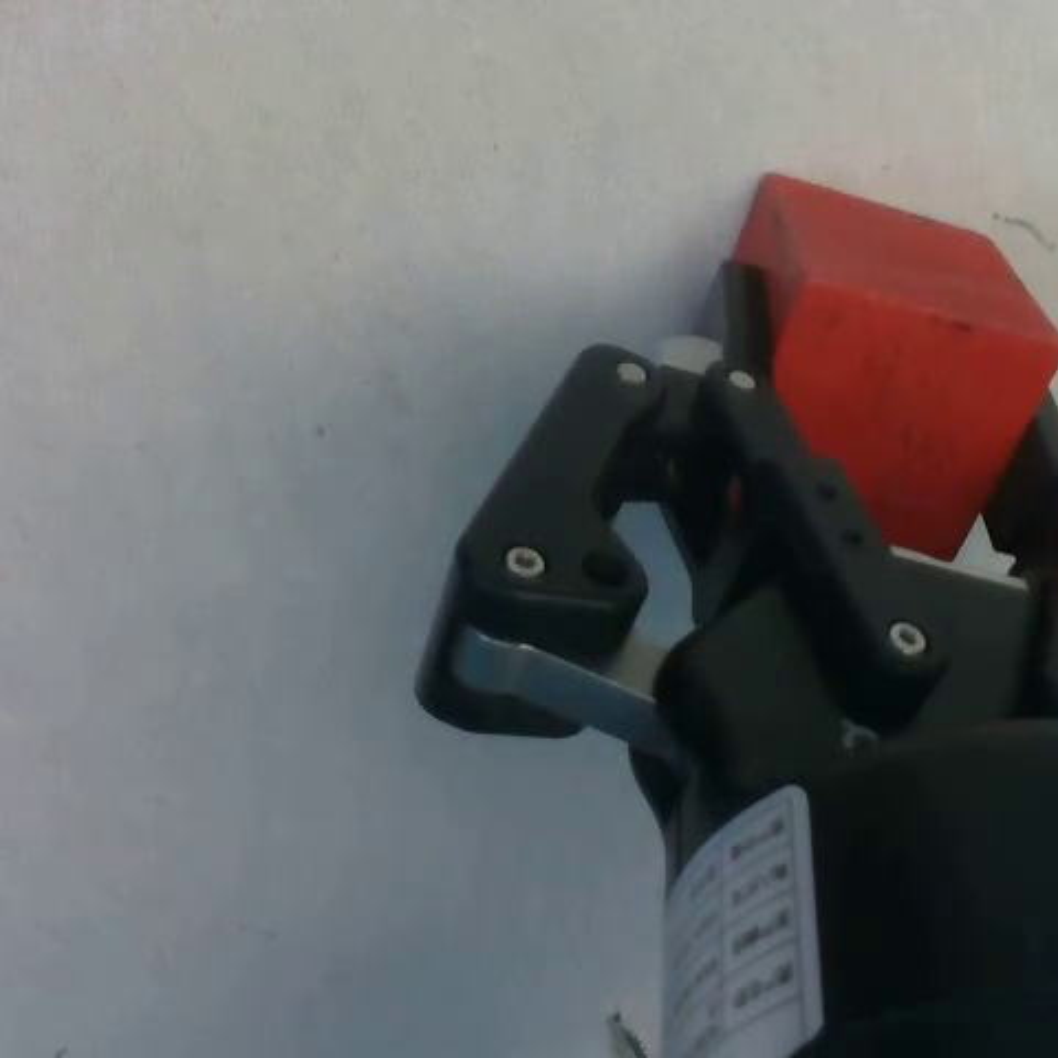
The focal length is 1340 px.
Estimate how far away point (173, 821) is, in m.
0.324
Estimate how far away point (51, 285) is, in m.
0.242
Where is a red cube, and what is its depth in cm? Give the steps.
Pixel: (893, 386)
Edges: (726, 284), (1024, 433)
Apparent size = sqrt((1024 - 726)**2 + (433 - 284)**2) = 333 px
Real size ~ 5.8 cm
Distance from the camera = focal length * real size / apparent size = 1340 * 5.8 / 333 = 23.3 cm
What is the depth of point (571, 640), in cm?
15.3
